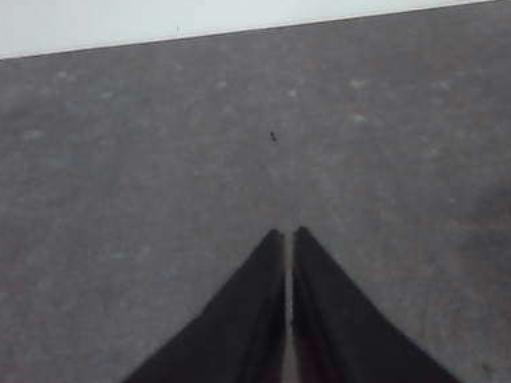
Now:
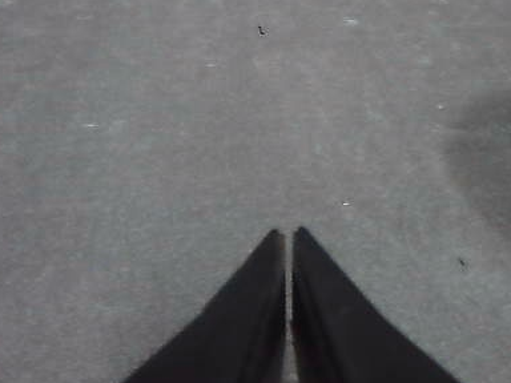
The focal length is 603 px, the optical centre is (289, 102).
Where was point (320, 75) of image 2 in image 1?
[333, 178]
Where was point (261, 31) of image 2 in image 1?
[274, 137]
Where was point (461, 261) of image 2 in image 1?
[485, 367]
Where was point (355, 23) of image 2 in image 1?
[363, 119]
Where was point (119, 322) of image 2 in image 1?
out of view
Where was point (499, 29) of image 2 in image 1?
[502, 112]
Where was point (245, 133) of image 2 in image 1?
hidden
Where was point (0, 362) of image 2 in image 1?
out of view
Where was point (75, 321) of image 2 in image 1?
out of view
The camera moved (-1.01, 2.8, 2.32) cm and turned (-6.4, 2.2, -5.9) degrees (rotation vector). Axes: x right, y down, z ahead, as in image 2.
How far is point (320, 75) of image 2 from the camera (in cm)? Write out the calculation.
In image 1: (333, 178)
Lens distortion: small
Without the rotation = (333, 178) rotated by (6.4, -2.2, 5.9) degrees = (305, 113)
Disparity in y = 113 - 75 = 38 px
Pixels from centre = 113 - 102 = 11 px
Depth = (focal length · move down - pixels from centre · move ahead) / disparity = (603 · 2.8 - 11 · 2.32) / 38 = (1688.4 - 25.52) / 38 = 1662.88 / 38 = 43.8 cm
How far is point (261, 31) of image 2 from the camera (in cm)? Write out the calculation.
In image 1: (274, 137)
Lens distortion: small
Without the rotation = (274, 137) rotated by (6.4, -2.2, 5.9) degrees = (251, 67)
Disparity in y = 67 - 31 = 36 px
Pixels from centre = 67 - 102 = -35 px
Depth = (focal length · move down - pixels from centre · move ahead) / disparity = (603 · 2.8 - (-35) · 2.32) / 36 = (1688.4 - (-81.2)) / 36 = 1769.6 / 36 = 49.2 cm
